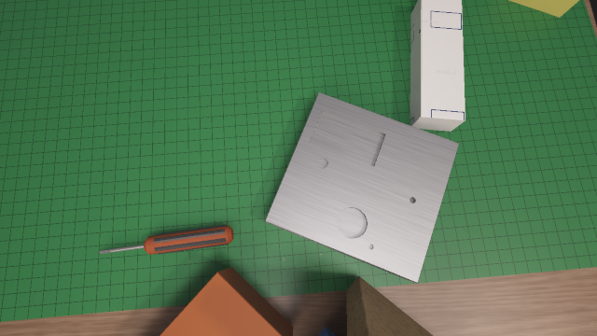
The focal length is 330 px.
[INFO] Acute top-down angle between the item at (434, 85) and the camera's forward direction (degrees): 4
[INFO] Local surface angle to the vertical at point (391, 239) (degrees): 90
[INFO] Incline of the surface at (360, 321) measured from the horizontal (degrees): 90
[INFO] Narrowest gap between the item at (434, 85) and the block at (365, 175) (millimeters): 11
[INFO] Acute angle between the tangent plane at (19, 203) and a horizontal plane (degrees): 0
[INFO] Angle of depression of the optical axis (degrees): 77
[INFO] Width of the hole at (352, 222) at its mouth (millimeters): 26
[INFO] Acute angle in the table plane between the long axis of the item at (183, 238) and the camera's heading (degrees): 81
